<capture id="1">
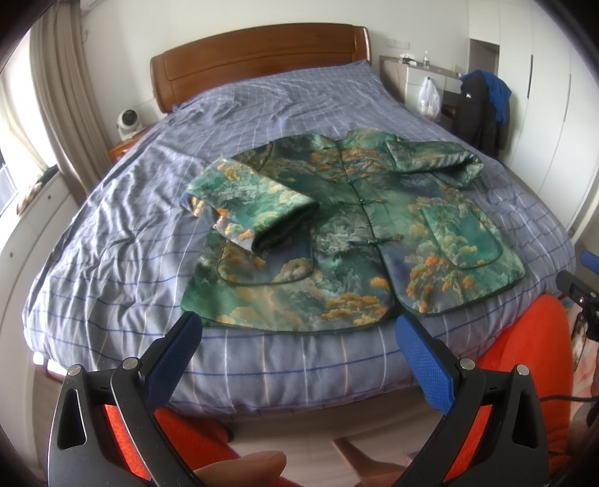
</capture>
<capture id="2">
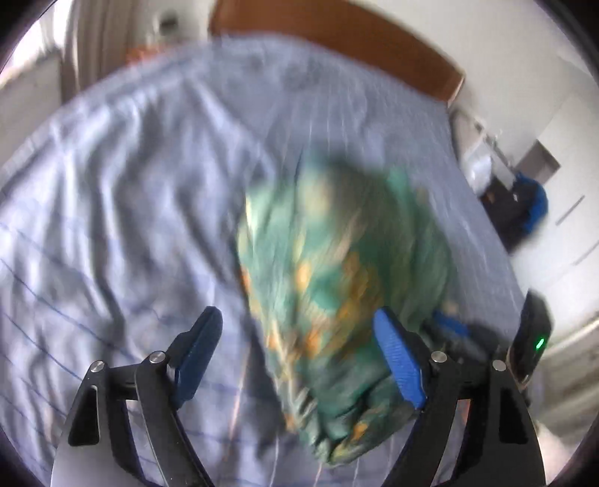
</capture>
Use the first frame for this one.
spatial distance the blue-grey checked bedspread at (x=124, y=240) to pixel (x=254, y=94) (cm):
136
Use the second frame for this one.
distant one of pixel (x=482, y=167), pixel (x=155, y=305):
pixel (x=482, y=167)
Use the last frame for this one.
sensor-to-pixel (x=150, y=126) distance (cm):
31
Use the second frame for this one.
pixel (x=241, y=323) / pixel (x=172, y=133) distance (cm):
33
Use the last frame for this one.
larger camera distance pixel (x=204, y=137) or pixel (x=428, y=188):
pixel (x=428, y=188)
